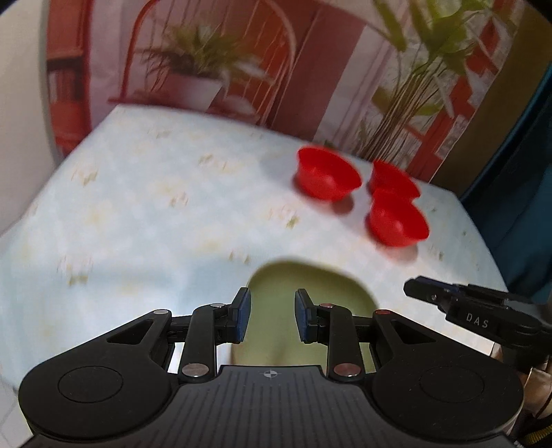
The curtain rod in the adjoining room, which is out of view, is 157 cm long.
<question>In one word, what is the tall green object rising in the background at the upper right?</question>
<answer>Plant</answer>
<question>Based on this photo, what's the distance between point (308, 423) and the table at (138, 207)? Answer in a sentence.</question>
<answer>The direct distance between point (308, 423) and the table at (138, 207) works out to 12.2 inches.</answer>
<question>Checking: how far is point (270, 22) from my camera right now? Answer in a sentence.</question>
<answer>The depth of point (270, 22) is 15.8 inches.</answer>
<question>How far does the table at (138, 207) lie from the point of view of this shot? Answer in a sentence.</question>
<answer>The table at (138, 207) is at a depth of 11.4 inches.</answer>
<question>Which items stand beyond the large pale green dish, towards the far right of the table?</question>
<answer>Three red cups</answer>
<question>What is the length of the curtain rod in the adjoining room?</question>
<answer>The curtain rod in the adjoining room is 157 cm long.</answer>
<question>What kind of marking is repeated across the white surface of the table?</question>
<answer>Small, pale yellowish marks are repeated across the surface.</answer>
